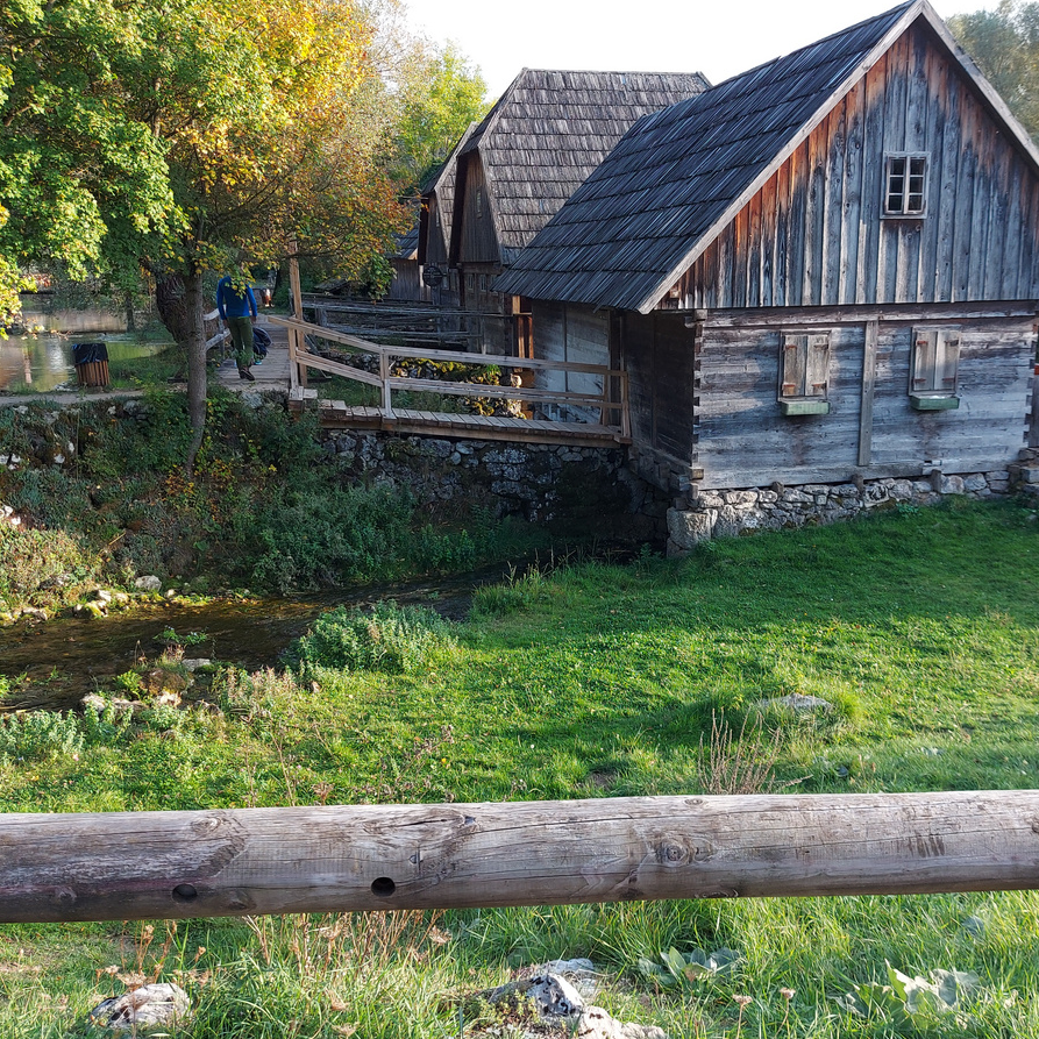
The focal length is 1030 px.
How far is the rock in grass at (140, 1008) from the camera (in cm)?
370.9
